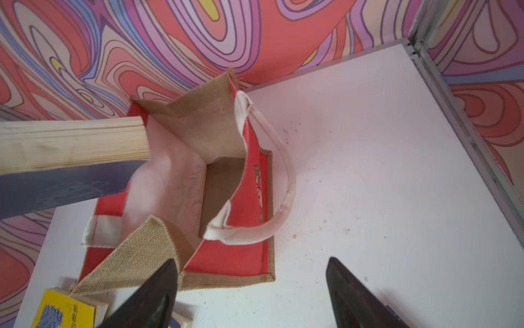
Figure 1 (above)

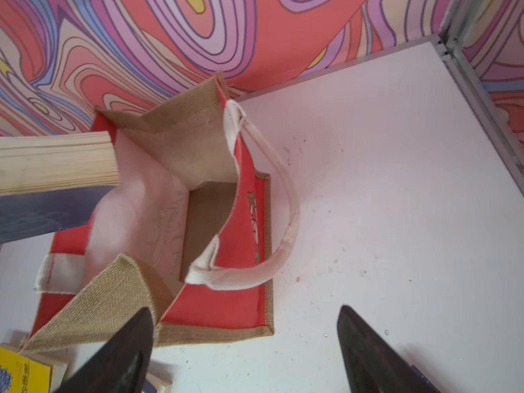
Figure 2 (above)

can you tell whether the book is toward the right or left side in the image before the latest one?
Left.

